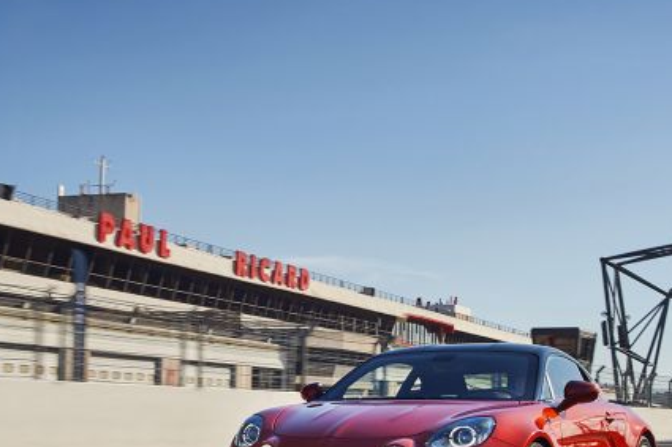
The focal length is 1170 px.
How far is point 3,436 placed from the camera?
15662mm

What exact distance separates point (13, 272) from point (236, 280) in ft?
64.3

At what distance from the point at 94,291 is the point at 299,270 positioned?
887 inches

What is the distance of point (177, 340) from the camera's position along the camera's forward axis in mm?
19968

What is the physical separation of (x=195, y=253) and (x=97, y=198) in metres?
9.29

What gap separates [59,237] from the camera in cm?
5517

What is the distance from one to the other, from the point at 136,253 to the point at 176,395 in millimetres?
41393

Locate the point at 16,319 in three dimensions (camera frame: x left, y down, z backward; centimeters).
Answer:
(463, 141, -1698)

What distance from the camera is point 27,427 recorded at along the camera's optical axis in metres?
16.1

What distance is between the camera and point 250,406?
2146 cm

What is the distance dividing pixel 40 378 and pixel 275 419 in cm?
1107

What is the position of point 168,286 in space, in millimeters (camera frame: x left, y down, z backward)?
(9205, 3512, -64252)

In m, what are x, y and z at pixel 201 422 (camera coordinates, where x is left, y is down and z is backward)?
(2.29, 3.41, -19.82)

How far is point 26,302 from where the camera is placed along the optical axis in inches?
676

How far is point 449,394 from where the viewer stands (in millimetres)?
7373

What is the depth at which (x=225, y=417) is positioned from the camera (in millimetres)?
20512

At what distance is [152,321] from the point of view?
19.1m
